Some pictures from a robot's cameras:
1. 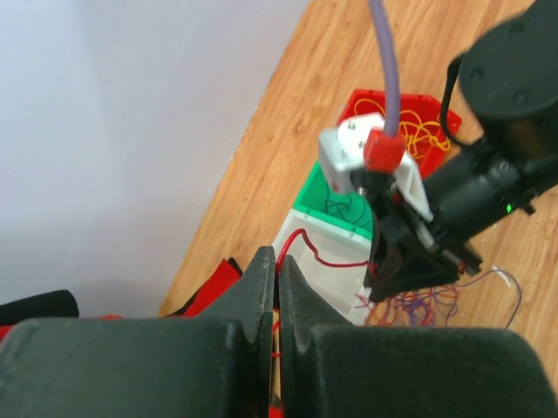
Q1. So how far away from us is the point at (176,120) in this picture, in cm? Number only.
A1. 75.1

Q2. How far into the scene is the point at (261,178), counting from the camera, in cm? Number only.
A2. 80.9

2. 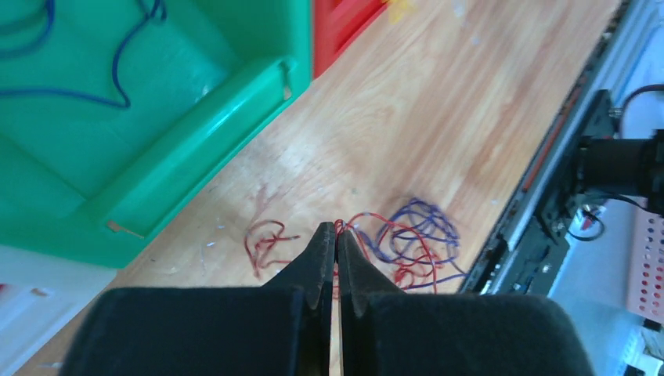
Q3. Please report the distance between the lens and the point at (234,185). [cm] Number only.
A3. 18.8

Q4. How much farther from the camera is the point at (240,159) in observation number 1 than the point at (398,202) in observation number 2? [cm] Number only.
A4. 61.1

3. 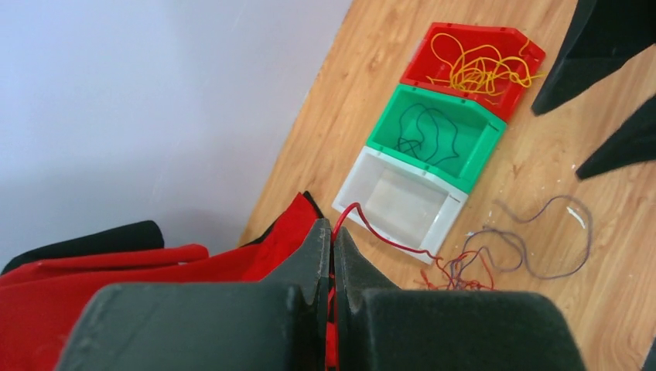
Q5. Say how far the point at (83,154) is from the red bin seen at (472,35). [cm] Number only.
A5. 64.6

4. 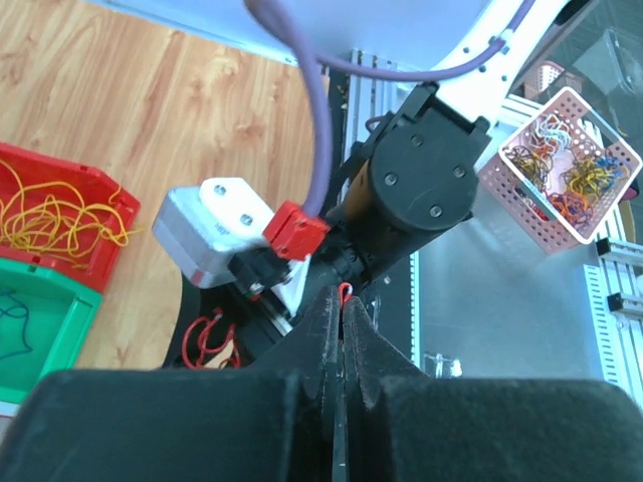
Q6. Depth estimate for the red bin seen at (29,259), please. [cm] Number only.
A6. 42.9

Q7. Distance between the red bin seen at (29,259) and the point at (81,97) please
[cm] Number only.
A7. 27.9

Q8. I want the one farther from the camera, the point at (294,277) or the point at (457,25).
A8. point at (457,25)

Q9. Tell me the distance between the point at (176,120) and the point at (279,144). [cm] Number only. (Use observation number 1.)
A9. 21.9

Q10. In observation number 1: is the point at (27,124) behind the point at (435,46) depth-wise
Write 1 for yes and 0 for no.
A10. 0

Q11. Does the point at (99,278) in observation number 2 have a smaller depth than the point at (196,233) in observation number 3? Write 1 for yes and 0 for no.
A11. 1

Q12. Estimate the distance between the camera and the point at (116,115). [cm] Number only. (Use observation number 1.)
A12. 65.7

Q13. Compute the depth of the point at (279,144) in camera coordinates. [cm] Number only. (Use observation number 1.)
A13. 81.8

